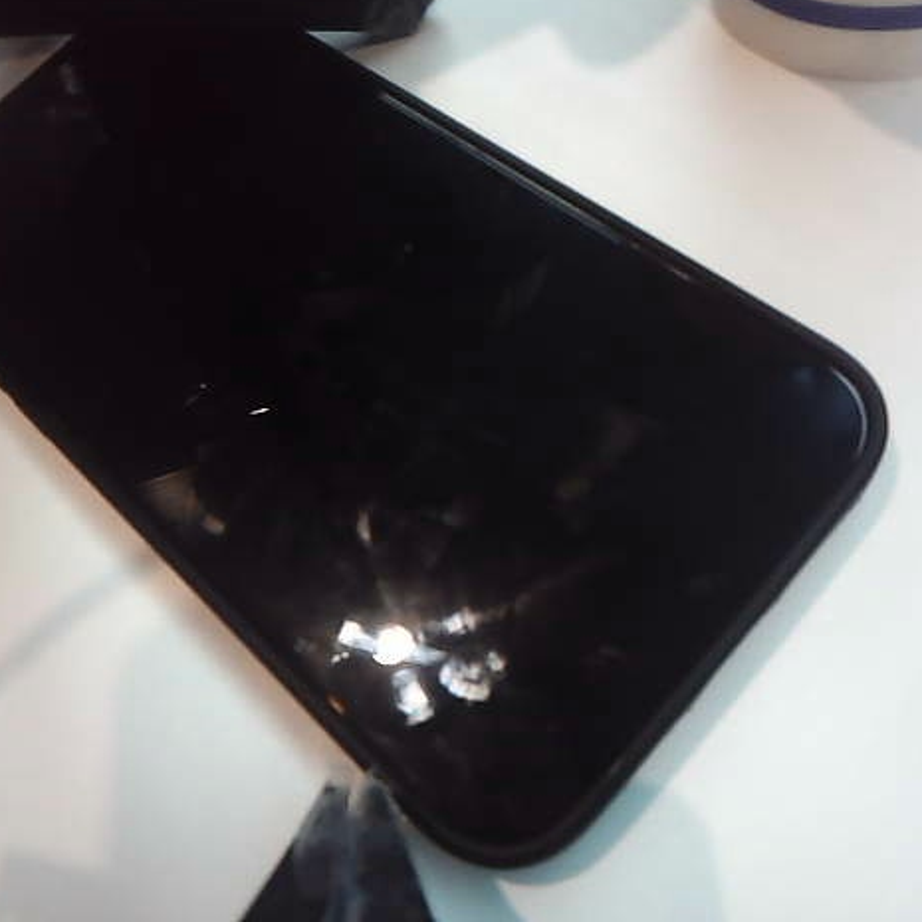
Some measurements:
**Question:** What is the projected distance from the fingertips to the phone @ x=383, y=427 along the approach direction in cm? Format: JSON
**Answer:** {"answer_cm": 5}

